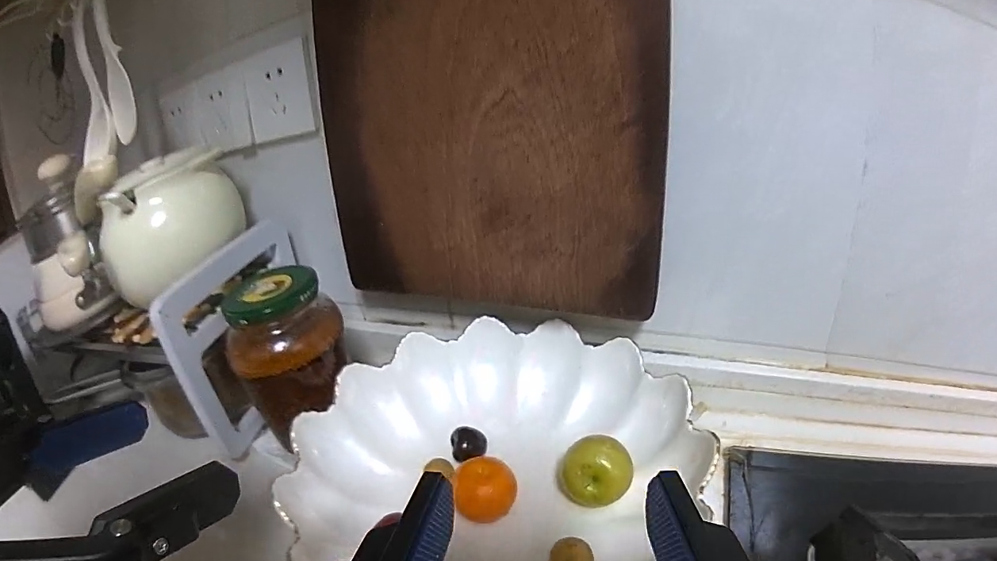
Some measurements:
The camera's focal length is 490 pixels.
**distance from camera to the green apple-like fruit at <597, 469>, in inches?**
12.0

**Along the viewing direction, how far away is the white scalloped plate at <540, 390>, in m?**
0.406

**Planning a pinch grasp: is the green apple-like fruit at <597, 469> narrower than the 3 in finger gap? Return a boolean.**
True

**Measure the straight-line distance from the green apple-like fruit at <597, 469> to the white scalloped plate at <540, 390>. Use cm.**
11.6

